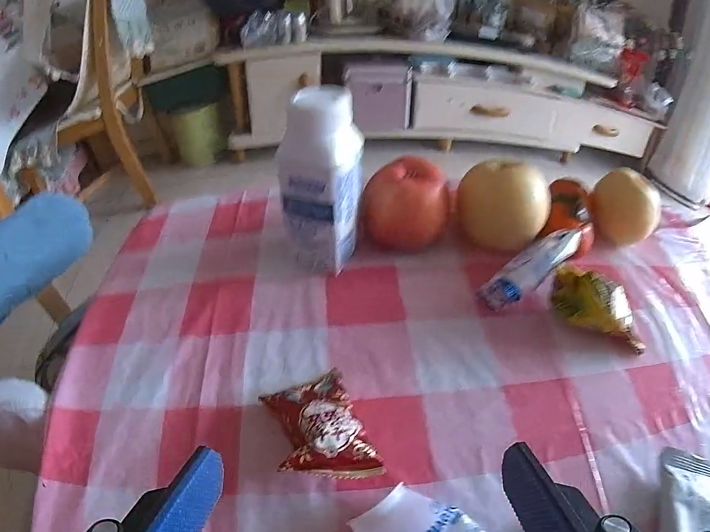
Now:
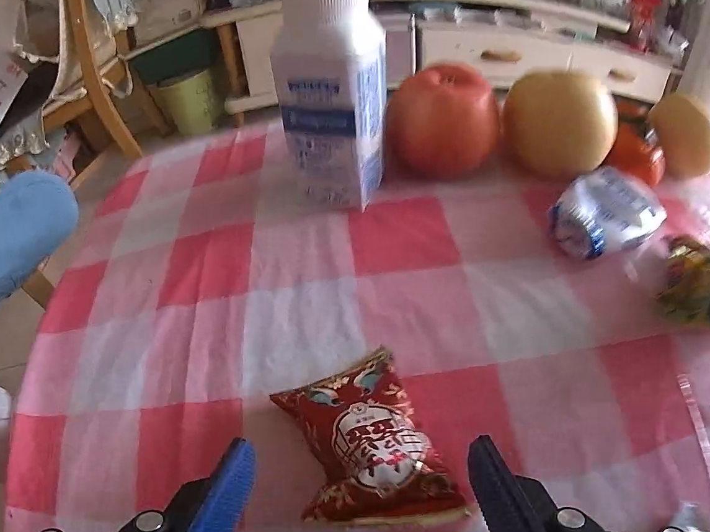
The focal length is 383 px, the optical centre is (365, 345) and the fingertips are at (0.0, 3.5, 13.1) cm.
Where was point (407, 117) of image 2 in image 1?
[375, 205]
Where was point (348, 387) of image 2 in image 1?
[310, 391]
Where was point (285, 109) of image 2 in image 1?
[284, 196]
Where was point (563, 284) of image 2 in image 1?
[484, 339]
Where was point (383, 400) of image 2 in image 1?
[332, 399]
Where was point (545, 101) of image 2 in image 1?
[489, 191]
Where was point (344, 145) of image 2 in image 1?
[326, 227]
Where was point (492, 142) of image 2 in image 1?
[441, 225]
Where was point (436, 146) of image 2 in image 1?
[396, 228]
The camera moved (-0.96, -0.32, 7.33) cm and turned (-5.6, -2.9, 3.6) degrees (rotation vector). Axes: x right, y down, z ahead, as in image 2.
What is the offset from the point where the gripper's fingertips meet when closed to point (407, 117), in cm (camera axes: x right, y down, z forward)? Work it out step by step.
Same point in image 1: (375, 205)
Lens distortion: too large to triangulate
Estimated depth ~ 18.9 cm
Right of the camera ~ 2.4 cm
Down from the camera ~ -13.0 cm
Offset = (right, down, depth) - fingertips = (2.4, -13.0, 18.9) - (0.0, 3.5, 13.1) = (2.4, -16.5, 5.8) cm
Between the fingers? no
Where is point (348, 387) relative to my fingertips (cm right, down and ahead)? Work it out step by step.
Same point in image 1: (310, 391)
Lens distortion: too large to triangulate
Estimated depth ~ 13.7 cm
Right of the camera = (x - centre x) * depth / focal length = (348 - 365) * 13.7 / 383 = -0.6 cm
Down from the camera = (y - centre y) * depth / focal length = (387 - 345) * 13.7 / 383 = 1.5 cm
Offset = (right, down, depth) - fingertips = (-0.6, 1.5, 13.7) - (0.0, 3.5, 13.1) = (-0.6, -2.0, 0.6) cm
Between the fingers? maybe
